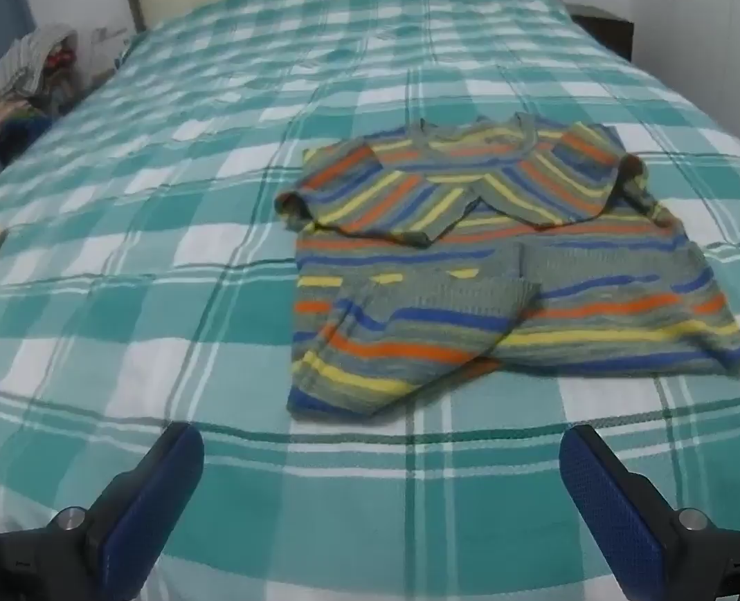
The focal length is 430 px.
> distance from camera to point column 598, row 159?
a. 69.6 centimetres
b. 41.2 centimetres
b
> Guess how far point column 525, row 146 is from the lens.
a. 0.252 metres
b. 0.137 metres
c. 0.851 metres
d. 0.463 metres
d
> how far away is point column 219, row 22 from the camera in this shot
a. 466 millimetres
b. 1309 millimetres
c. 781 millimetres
b
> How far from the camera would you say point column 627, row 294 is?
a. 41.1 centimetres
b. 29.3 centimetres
b
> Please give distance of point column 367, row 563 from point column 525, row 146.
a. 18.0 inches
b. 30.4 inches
a
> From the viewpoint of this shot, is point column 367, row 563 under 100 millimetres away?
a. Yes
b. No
b
